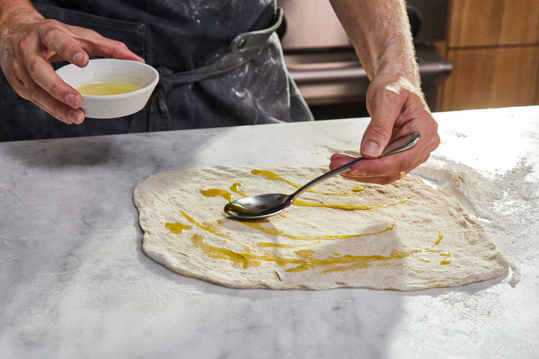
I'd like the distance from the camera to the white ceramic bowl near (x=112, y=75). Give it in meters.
approximately 0.789 m
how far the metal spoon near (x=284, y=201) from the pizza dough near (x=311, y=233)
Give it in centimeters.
approximately 4.7 cm
